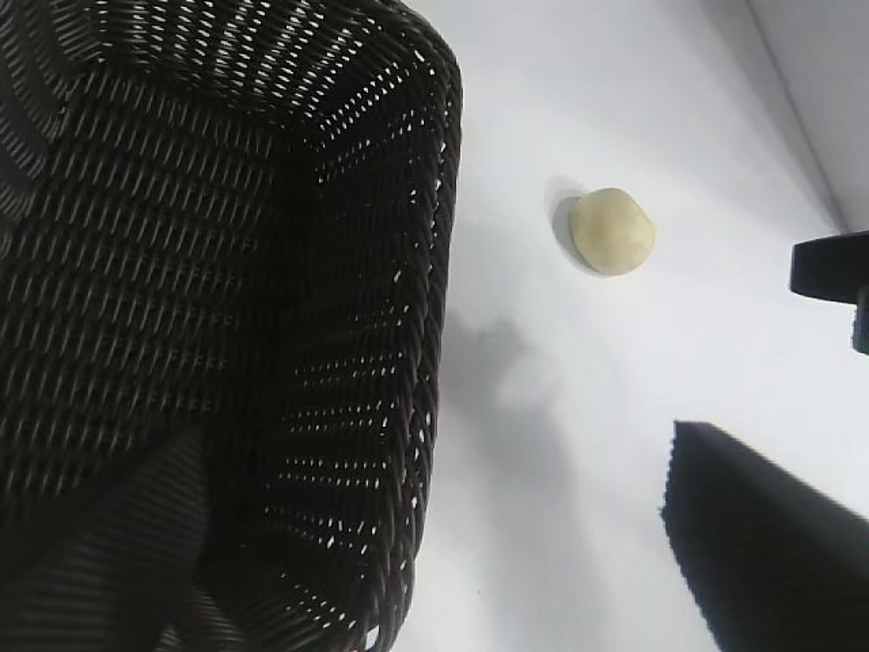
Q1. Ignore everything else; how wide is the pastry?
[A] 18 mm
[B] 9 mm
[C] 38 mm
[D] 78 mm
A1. [D] 78 mm

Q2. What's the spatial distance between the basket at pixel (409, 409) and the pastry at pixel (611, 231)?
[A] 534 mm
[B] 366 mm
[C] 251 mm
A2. [B] 366 mm

